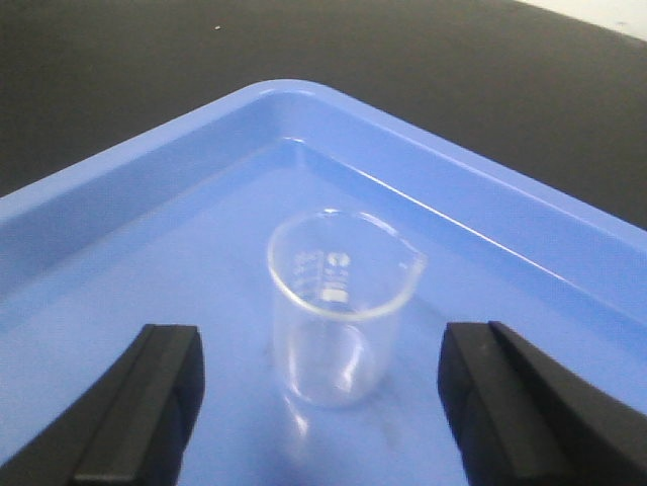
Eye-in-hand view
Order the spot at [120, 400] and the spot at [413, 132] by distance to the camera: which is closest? the spot at [120, 400]
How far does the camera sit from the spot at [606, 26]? ~49.4 cm
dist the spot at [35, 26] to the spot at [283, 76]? ~20.8 cm
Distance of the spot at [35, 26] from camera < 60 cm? yes
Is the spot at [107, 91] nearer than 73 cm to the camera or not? yes
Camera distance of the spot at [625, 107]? ~37.7 cm
